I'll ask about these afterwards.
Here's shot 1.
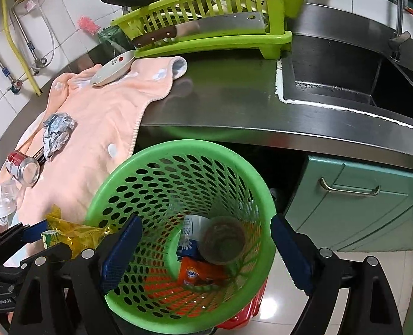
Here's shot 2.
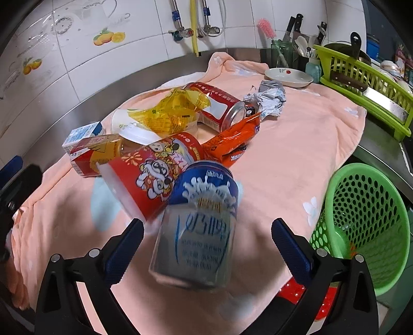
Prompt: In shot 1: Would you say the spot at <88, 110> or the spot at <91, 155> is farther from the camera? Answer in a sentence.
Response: The spot at <88, 110> is more distant.

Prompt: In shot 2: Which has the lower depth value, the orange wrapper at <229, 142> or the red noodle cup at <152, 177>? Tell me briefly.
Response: Looks like the red noodle cup.

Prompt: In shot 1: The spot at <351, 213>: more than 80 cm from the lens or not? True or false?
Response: false

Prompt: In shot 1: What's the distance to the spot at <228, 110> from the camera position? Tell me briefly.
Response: Around 26.4 cm.

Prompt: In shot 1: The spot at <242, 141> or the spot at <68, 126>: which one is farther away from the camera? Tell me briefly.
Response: The spot at <68, 126>, by depth.

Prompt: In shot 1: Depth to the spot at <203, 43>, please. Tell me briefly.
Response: 32.8 cm, roughly.

